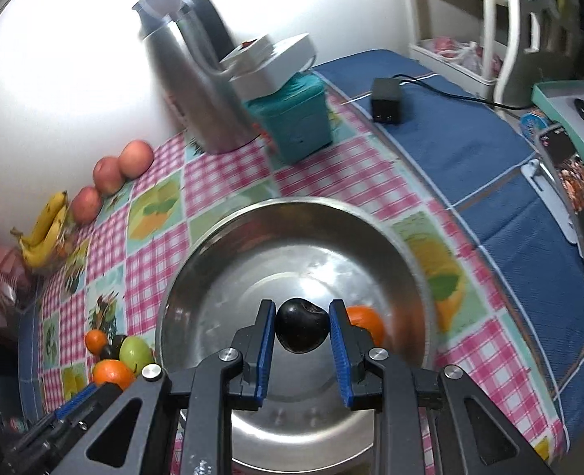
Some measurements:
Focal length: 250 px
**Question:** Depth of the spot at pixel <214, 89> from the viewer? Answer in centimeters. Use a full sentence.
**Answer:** Along the camera's viewing axis, the spot at pixel <214, 89> is 26.6 cm out.

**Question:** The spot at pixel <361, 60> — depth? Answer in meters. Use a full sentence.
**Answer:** Relative to the camera, the spot at pixel <361, 60> sits at a depth of 0.389 m.

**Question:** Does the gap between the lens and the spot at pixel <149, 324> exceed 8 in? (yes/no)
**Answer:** yes

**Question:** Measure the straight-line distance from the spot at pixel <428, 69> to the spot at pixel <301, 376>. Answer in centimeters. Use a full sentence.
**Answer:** The real-world distance between the spot at pixel <428, 69> and the spot at pixel <301, 376> is approximately 49.3 cm.

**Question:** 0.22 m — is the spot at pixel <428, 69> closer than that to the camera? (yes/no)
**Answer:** no

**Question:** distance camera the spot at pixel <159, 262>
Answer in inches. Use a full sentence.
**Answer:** The z-distance from the camera to the spot at pixel <159, 262> is 11.0 in.

